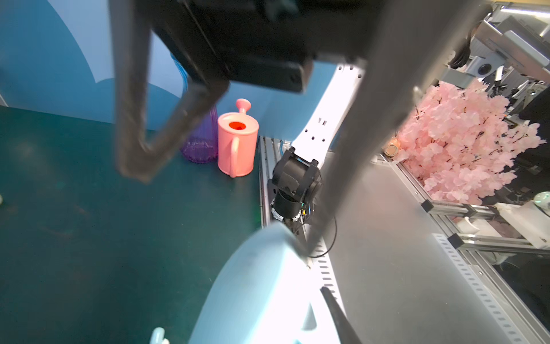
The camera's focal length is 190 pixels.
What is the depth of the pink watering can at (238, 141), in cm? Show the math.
Actual size: about 20.2 cm
Opposite edges: (238, 99), (238, 176)
Size in the image = 176 - 99 = 77 px
Depth = focal length * actual size / size in the image = 190 * 20.2 / 77 = 49.8 cm
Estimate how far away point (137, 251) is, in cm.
32.4
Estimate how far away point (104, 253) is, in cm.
31.1
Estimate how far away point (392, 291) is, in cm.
38.6
